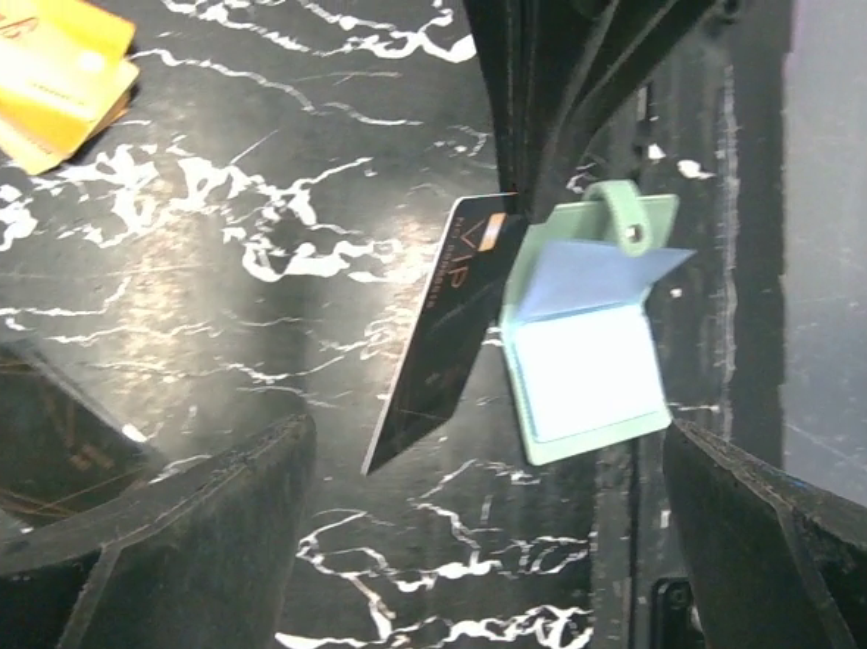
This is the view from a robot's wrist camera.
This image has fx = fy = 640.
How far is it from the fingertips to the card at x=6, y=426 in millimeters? 249 millimeters
